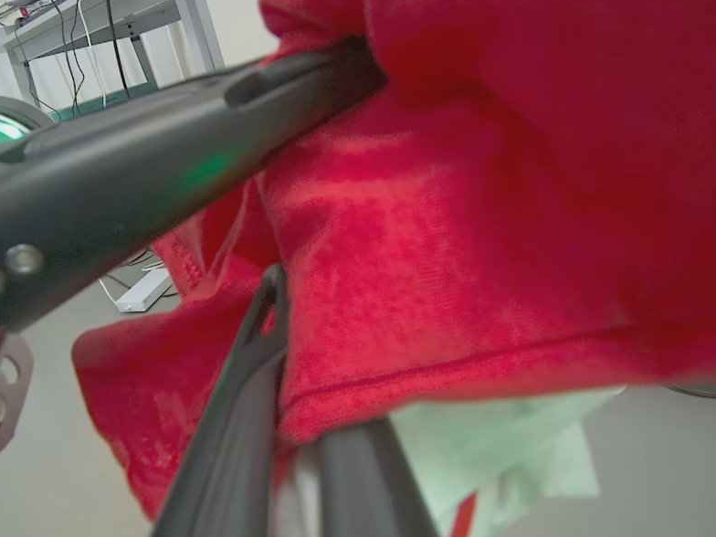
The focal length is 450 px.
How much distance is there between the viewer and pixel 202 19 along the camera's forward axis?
2.375ft

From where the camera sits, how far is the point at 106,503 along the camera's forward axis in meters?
0.666

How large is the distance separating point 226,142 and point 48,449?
960 mm

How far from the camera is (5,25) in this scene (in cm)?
117.1

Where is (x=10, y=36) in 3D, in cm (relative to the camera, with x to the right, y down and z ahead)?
(-104.8, -70.4, 118.5)

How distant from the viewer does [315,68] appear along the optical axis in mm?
92

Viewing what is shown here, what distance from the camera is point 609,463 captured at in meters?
0.634

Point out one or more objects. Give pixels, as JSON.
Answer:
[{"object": "white cloth", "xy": [504, 463]}]

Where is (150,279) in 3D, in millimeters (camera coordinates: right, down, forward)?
(-624, 35, 1279)

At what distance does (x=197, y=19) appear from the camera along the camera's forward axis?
0.730 meters

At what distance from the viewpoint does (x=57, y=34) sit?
1047 mm

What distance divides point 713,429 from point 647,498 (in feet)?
0.513

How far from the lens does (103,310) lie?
1189 mm
